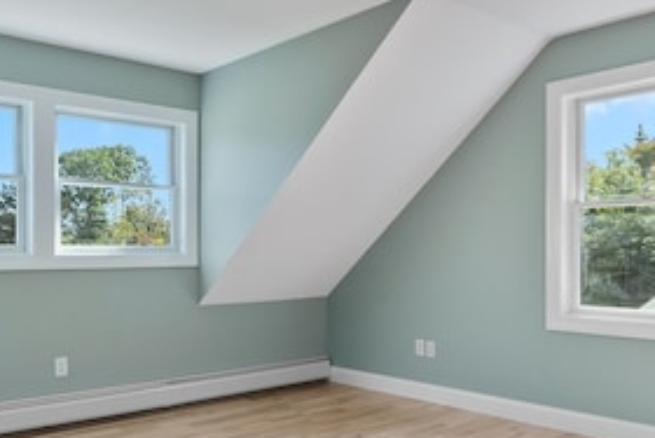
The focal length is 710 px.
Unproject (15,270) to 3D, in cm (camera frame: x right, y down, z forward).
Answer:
(-188, 32, 417)

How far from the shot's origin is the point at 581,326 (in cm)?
416

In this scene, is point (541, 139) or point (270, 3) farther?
point (541, 139)

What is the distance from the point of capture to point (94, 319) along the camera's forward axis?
14.7ft

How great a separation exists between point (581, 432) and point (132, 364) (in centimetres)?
290

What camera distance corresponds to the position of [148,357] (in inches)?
186

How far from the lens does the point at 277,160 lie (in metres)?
4.39

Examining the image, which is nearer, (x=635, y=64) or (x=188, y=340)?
(x=635, y=64)

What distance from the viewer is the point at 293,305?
5.65 m

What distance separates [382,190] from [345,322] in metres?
1.29

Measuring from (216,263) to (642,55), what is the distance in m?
2.86

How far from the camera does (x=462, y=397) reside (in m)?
4.73

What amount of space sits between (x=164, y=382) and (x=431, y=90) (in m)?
2.61

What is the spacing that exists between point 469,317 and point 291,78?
76.3 inches

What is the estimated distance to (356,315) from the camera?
557 cm

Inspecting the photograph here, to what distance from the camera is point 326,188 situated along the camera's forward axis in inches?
181

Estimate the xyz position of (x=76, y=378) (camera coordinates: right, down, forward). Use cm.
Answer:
(-162, 103, 438)

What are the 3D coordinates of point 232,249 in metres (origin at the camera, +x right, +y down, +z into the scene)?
(-0.64, 0.22, 4.73)

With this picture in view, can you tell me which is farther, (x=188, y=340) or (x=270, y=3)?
(x=188, y=340)

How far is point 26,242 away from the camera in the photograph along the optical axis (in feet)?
14.0

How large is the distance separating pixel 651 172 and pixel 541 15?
1.05 meters
